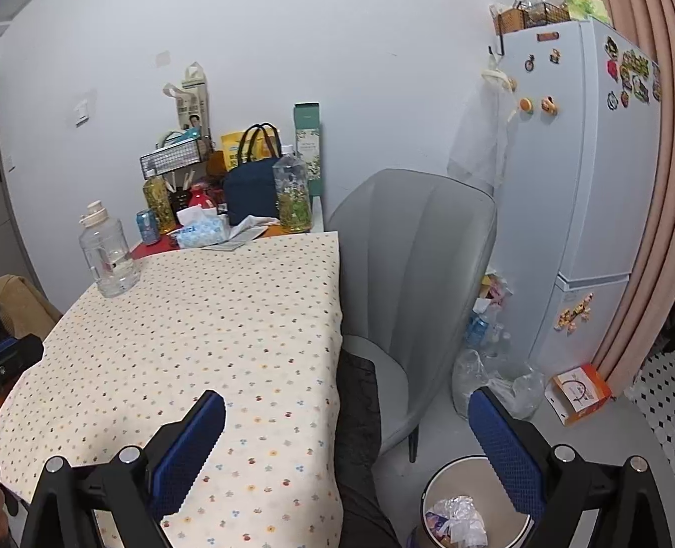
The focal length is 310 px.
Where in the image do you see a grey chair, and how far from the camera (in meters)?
[415,280], 0.682 meters

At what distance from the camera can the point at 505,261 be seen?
1.151 meters

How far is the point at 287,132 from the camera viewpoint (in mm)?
1068

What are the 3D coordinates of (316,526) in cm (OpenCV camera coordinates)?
(-2.1, 23.4, 21.6)

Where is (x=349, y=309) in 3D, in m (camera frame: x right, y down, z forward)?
(0.032, 0.100, 0.856)

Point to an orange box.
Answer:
[578, 392]

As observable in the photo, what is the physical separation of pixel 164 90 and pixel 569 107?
1248mm

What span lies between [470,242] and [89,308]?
0.857 metres

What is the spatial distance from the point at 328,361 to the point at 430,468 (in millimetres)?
783

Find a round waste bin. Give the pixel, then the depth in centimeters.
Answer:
(475, 508), 56.1 centimeters

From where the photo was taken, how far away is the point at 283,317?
0.488m

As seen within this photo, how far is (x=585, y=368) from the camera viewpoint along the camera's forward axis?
0.994 metres

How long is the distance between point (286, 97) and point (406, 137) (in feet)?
1.565

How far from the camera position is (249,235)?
820 millimetres

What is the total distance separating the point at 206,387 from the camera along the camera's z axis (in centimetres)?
36.5

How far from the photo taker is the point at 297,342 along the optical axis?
434 millimetres

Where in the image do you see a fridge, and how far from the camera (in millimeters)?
(581, 185), 660 millimeters

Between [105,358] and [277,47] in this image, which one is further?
[277,47]

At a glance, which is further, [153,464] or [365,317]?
[365,317]

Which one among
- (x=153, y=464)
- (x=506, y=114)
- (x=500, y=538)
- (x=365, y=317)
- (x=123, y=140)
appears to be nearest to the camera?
(x=153, y=464)

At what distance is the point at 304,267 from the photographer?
0.635 metres
